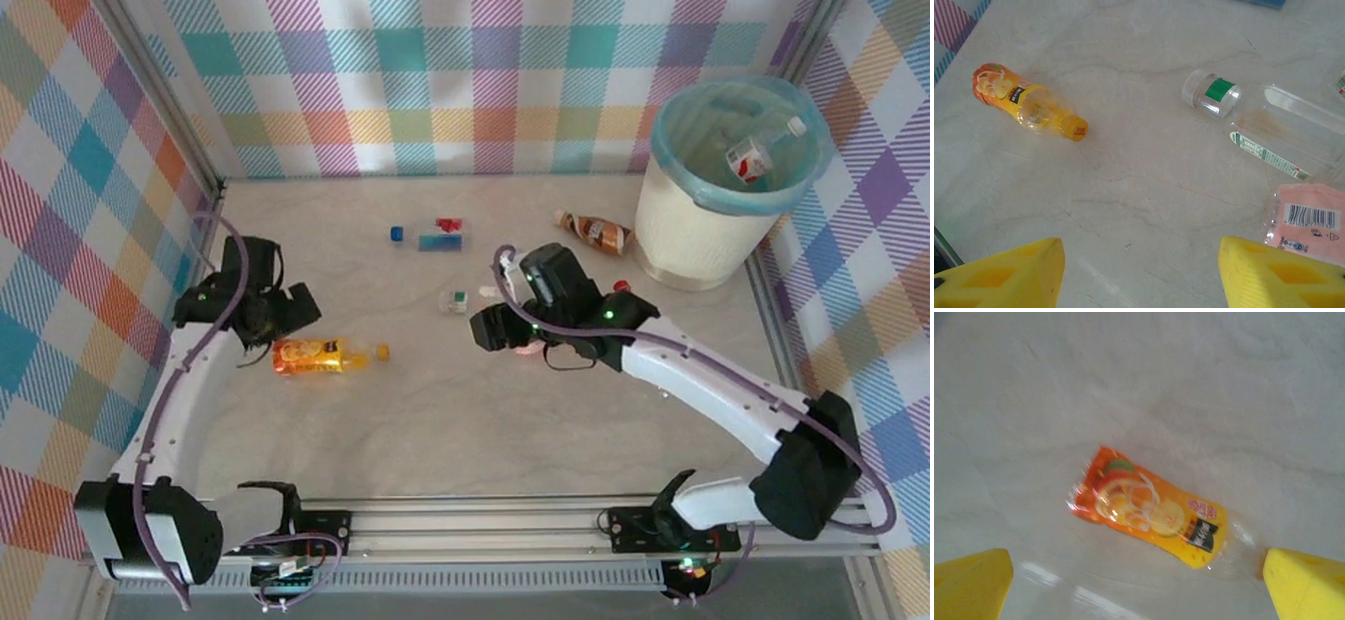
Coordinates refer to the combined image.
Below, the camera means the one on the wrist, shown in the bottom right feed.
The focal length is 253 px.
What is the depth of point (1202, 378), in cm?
27.1
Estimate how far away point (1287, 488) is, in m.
0.274
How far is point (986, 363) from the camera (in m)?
0.252
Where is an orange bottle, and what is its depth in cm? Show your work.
Position in the image: (1149, 514)
Edges: (1158, 546), (1186, 492)
Span in pixels = √((1186 − 1158)² + (546 − 492)²) = 61 px
True span ≈ 5.1 cm
Distance = focal length × true span / span in pixels = 253 × 5.1 / 61 = 21.2 cm
